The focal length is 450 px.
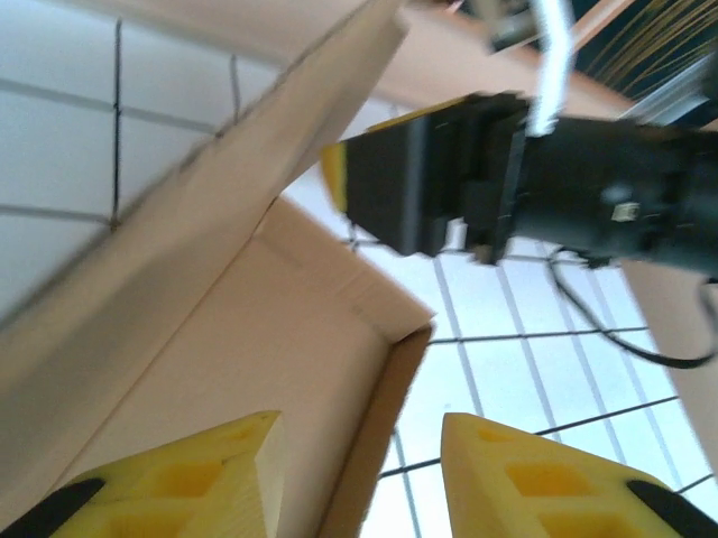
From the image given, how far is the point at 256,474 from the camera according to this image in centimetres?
7.0

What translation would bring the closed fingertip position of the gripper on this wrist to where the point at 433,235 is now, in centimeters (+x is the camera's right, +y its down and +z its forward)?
(3.2, -5.0, 9.9)

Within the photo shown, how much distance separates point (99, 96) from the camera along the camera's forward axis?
0.341 m

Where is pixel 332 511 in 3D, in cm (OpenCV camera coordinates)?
(-1.6, 16.0, 29.4)

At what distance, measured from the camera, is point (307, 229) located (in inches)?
13.48

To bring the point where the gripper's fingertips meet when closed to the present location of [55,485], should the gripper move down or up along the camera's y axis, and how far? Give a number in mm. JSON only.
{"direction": "down", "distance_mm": 79}

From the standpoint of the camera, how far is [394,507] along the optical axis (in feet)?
1.071

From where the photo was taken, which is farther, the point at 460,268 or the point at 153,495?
the point at 460,268

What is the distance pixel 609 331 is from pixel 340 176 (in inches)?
20.96

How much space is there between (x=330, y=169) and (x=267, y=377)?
0.575 feet

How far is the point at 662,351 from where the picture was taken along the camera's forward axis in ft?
2.145

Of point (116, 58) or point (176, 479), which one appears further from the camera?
point (116, 58)

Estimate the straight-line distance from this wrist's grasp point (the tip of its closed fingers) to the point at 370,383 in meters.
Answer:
0.274

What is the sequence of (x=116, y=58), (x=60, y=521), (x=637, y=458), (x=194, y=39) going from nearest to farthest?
(x=60, y=521) → (x=116, y=58) → (x=194, y=39) → (x=637, y=458)

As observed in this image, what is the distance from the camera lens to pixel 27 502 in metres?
0.224

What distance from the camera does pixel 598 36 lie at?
22.18 inches

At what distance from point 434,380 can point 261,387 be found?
162 mm

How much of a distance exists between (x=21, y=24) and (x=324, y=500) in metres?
0.415

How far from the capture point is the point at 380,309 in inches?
14.72

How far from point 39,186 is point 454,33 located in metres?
0.451

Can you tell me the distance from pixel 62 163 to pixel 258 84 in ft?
0.668

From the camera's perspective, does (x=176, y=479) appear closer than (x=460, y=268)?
Yes

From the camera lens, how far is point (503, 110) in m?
0.173

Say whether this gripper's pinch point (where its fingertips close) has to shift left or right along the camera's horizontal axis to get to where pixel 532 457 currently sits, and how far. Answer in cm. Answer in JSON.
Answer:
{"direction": "right", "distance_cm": 2.7}

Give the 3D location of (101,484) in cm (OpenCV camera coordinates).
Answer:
(-3.7, 3.1, 6.3)

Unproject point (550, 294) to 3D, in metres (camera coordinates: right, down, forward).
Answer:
(0.242, 0.028, 0.554)

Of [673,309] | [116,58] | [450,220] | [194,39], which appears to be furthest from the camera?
[673,309]
